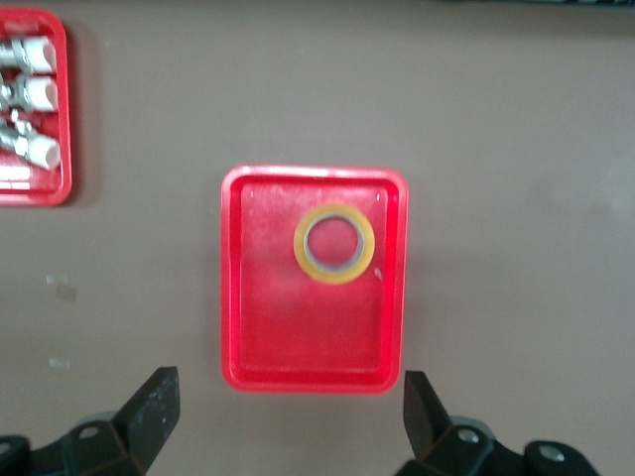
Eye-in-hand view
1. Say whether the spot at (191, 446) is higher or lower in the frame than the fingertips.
Lower.
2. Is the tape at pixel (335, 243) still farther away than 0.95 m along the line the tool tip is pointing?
No.
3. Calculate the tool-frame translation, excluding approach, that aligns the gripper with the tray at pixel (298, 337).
0.019 m to the left / 0.140 m down.
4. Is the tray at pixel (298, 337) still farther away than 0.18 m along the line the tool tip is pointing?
Yes.
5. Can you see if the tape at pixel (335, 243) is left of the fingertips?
No.
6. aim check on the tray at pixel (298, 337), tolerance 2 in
No.
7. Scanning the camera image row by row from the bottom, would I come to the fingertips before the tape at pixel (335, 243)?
Yes.
